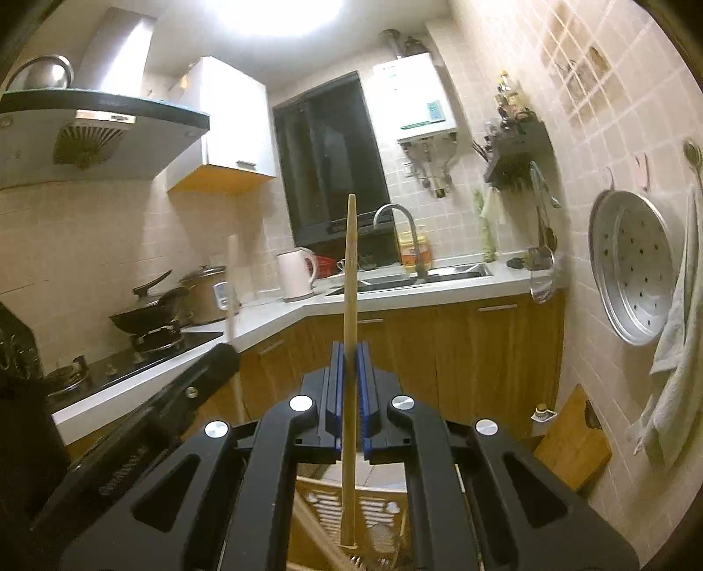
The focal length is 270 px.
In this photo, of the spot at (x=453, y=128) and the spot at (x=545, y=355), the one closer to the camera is the spot at (x=545, y=355).
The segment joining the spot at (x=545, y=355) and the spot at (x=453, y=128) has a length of one hundred fifteen centimetres.
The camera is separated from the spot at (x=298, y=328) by one hundred nine centimetres.
